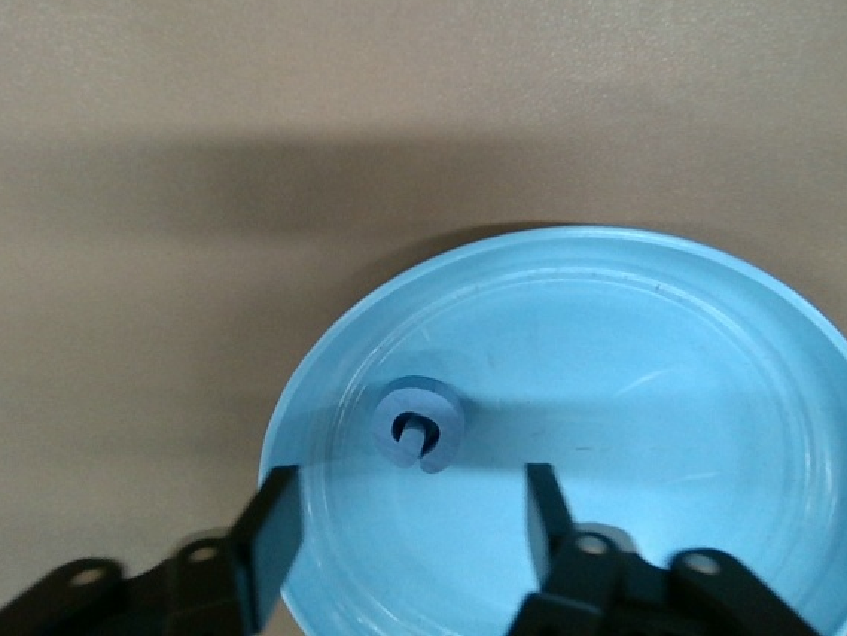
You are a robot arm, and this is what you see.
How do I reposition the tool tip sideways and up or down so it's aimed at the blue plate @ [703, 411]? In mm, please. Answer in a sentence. I'd say 94 millimeters right and 14 millimeters up.
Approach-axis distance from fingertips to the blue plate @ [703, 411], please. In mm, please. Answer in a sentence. I'd say 25 millimeters.
